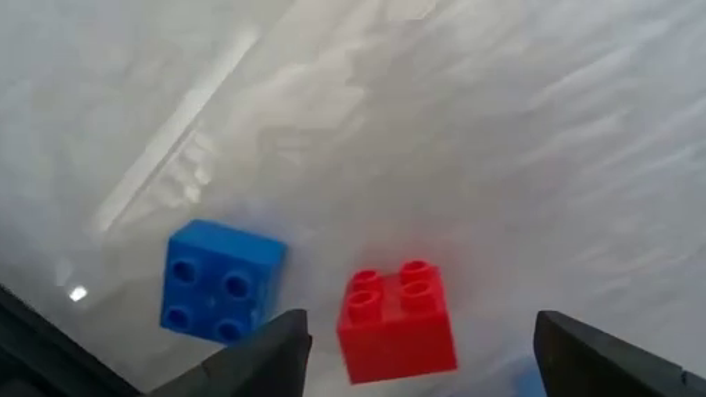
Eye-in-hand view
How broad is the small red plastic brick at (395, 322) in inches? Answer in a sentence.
The true width of the small red plastic brick at (395, 322) is 1.2 inches.

